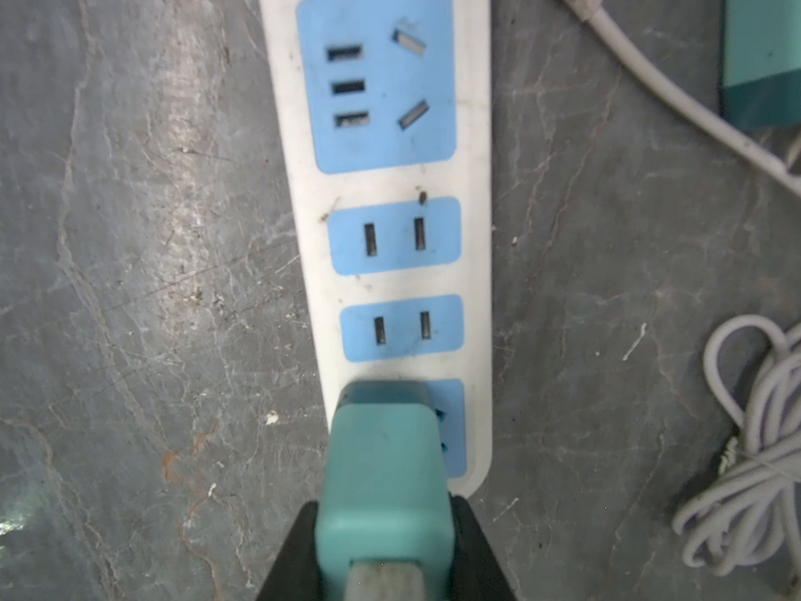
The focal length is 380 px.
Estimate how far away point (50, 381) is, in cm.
13.4
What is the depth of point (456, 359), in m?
0.109
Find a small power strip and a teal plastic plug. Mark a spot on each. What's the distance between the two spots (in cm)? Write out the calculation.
Small power strip: at (375, 35), depth ≈ 8.4 cm
Teal plastic plug: at (386, 507), depth ≈ 7.1 cm
Offset across the image ≈ 9.1 cm
Depth offset = 8.4 − 7.1 = 1.3 cm
Straight-line distance = √(offset across the image² + depth offset²) = √(9.1² + 1.3²) = 9.2 cm
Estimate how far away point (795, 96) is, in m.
0.100
